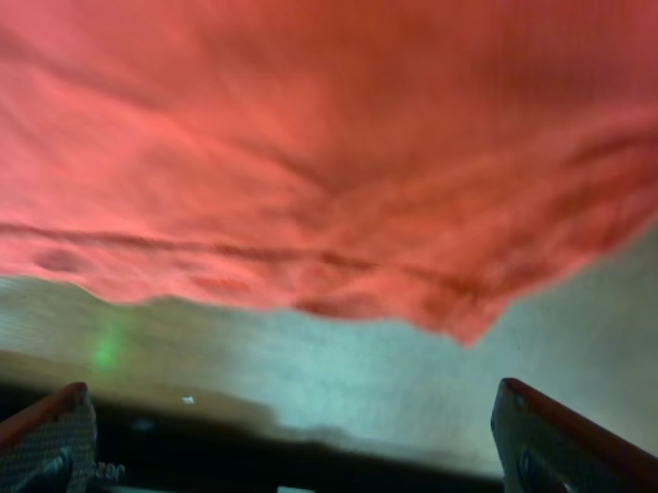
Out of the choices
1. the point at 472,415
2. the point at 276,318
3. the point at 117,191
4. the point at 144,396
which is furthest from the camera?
the point at 472,415

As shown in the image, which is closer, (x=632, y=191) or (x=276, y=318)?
(x=632, y=191)

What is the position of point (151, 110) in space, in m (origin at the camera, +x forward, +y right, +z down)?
(0.102, -0.042, -0.032)

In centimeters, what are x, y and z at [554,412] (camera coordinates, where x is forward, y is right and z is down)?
(7.9, 3.8, 2.9)

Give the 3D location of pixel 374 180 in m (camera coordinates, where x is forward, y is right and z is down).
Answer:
(0.121, 0.012, -0.018)

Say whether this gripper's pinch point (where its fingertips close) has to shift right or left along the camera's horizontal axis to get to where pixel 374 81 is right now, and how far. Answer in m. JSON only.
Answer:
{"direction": "right", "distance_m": 0.018}

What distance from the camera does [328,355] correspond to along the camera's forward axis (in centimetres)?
17.5

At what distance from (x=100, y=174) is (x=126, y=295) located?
0.048 metres

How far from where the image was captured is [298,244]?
134 millimetres

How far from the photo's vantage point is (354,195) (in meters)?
0.123

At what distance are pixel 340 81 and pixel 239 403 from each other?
15.0 centimetres

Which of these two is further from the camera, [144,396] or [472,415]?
[472,415]

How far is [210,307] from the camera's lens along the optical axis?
15.2cm

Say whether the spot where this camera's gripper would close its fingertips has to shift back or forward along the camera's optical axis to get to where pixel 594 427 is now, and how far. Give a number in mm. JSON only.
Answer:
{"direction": "back", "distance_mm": 22}

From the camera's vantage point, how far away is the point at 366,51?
0.098 metres

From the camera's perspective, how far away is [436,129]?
0.112 m

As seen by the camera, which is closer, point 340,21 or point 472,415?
point 340,21

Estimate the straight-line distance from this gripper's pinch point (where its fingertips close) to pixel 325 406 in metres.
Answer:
0.115

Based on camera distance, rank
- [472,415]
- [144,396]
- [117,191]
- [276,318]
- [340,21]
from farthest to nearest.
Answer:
[472,415] → [144,396] → [276,318] → [117,191] → [340,21]

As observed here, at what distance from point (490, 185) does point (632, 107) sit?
0.036 meters

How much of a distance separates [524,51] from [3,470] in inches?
4.94

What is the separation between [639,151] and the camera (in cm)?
12.1

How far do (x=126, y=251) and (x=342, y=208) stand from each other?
0.066m

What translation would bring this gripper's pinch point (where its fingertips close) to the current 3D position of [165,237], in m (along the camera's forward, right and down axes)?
(0.033, -0.041, -0.036)

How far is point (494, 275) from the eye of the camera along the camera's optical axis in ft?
0.492

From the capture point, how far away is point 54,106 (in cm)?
9.9

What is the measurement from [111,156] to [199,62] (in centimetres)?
3.5
